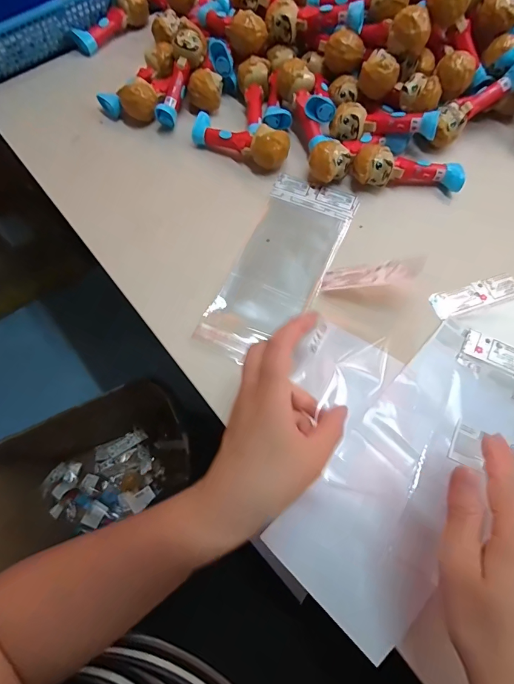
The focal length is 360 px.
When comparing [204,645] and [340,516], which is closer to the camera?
[340,516]

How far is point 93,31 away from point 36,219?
0.552 m

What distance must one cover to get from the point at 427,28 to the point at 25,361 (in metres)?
1.477

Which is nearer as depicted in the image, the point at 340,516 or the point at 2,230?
the point at 340,516

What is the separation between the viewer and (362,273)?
1.232ft

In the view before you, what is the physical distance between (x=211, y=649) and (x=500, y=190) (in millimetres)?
637

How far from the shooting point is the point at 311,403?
28.9 centimetres

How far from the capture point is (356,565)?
0.301m

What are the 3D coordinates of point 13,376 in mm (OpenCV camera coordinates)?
(-923, 132, 1366)

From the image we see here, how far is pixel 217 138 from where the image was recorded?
1.488 ft

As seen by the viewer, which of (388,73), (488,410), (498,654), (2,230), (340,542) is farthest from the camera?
(2,230)

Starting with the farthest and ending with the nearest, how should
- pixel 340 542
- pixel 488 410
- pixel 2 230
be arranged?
pixel 2 230, pixel 488 410, pixel 340 542

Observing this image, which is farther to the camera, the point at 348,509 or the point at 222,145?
the point at 222,145

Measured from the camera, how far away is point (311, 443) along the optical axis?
9.78 inches

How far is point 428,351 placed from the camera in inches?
14.41

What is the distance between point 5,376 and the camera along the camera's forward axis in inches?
53.66

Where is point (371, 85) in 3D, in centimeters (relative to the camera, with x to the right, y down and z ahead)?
(13.8, -31.0, 43.5)

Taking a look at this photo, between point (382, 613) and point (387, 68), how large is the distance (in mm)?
552

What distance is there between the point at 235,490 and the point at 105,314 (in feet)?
3.821

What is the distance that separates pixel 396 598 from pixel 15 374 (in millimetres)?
1496

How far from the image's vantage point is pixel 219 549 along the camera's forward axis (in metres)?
0.232

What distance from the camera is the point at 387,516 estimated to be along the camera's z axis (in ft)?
1.011

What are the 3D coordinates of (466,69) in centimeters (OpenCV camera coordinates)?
(24.4, -31.7, 42.0)
